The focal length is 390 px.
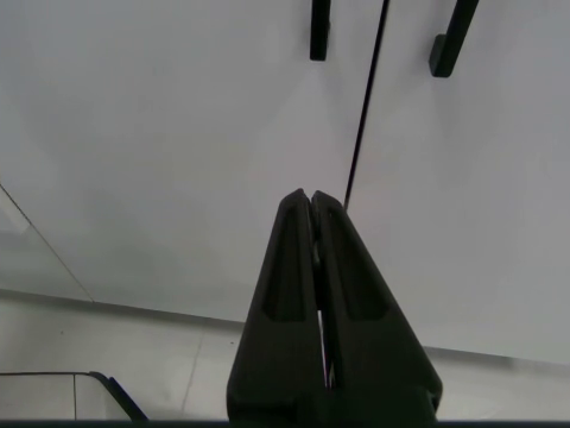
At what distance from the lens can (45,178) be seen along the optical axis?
377 millimetres

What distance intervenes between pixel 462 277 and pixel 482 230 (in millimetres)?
90

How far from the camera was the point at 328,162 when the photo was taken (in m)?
0.310

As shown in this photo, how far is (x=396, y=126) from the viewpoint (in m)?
0.273

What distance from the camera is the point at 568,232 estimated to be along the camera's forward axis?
338mm

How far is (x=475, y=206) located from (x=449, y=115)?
10.0cm

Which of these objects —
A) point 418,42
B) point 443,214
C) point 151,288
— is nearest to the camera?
point 418,42

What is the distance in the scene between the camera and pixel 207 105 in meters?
0.276

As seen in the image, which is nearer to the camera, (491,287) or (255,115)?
(255,115)

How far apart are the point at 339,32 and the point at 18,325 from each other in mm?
801

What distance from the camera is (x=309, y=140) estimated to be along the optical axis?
29.3 cm

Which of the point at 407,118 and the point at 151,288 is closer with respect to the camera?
the point at 407,118

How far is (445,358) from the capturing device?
28.21 inches

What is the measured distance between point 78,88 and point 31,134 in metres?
0.086

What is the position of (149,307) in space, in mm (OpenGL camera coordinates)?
(-226, -154, -641)

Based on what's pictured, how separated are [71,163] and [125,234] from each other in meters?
0.121

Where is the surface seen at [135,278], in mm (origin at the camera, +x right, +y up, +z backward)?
(-212, -92, -549)

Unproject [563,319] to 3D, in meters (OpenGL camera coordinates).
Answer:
(0.348, -0.131, -0.481)

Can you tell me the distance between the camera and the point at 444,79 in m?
0.241

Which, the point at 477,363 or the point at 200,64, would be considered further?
the point at 477,363

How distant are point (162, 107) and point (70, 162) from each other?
129 mm

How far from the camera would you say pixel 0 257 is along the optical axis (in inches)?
22.07

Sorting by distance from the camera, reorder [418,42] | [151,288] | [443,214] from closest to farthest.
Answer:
[418,42] → [443,214] → [151,288]
